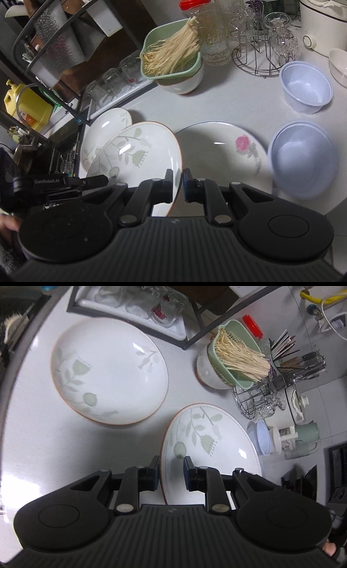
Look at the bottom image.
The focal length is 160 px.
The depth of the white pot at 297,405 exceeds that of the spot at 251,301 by 269 millimeters.
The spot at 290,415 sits 522 millimeters from the camera.
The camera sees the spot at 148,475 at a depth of 104 millimeters.
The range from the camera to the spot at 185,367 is 356 millimeters.
